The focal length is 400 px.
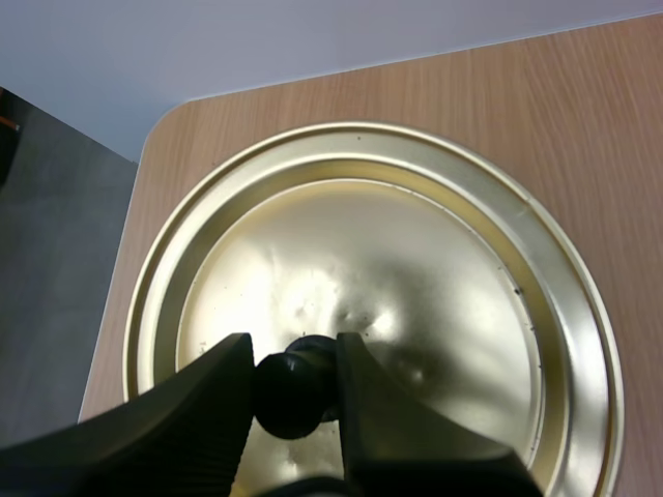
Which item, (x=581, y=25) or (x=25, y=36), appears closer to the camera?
(x=581, y=25)

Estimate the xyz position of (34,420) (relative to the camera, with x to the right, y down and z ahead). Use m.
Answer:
(-0.931, 0.531, 1.222)

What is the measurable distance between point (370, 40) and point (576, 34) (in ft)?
0.46

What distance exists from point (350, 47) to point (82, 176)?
155.4cm

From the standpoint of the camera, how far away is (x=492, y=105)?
0.896ft

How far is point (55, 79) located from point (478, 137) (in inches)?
14.25

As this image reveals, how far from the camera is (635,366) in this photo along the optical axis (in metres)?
0.20

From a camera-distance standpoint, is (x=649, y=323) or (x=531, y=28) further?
(x=531, y=28)

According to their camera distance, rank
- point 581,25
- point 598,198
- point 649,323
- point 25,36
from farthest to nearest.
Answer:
point 25,36
point 581,25
point 598,198
point 649,323

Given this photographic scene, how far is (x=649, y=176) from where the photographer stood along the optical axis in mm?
227

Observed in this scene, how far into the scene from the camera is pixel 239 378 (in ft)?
0.35

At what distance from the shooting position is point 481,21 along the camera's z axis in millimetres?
270

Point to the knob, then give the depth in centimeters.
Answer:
(292, 402), 11.2 centimeters

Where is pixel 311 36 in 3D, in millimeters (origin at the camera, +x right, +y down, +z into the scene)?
(-20, -154, 291)

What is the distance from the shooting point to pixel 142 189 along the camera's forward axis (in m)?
0.36

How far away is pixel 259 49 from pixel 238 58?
0.02m

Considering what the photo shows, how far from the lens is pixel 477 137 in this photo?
0.27 m

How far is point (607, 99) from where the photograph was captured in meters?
0.25
